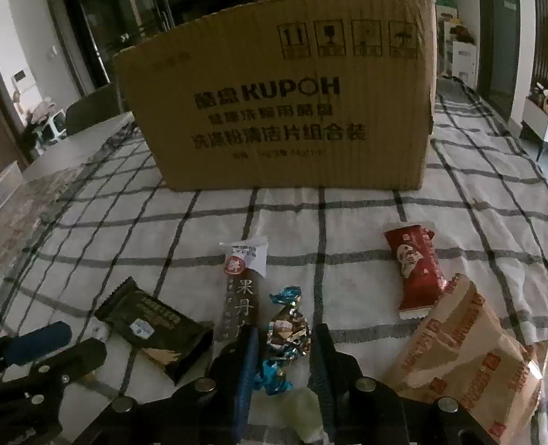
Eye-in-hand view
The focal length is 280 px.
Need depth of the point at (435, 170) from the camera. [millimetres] 217 millimetres.
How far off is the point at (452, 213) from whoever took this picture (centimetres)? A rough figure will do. 18 centimetres.
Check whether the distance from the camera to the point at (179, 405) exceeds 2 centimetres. Yep.
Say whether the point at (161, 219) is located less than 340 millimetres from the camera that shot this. Yep.
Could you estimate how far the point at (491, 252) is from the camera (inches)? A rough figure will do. 6 inches.
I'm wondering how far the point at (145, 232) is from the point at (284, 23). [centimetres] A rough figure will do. 20 centimetres.
